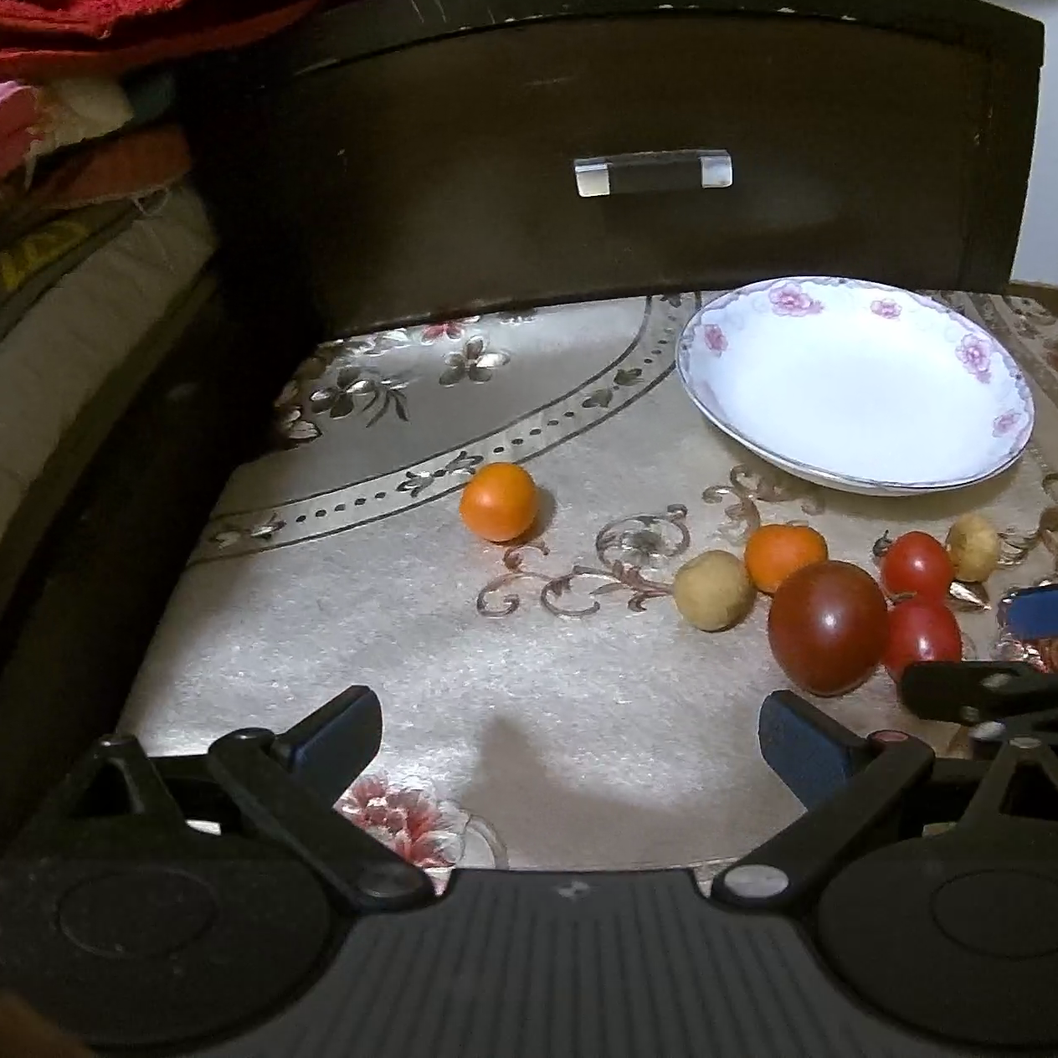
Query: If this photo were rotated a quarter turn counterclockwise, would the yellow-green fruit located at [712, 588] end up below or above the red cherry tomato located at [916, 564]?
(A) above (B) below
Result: B
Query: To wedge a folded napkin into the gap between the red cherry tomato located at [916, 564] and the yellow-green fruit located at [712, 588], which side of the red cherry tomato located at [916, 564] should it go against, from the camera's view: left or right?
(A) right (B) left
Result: B
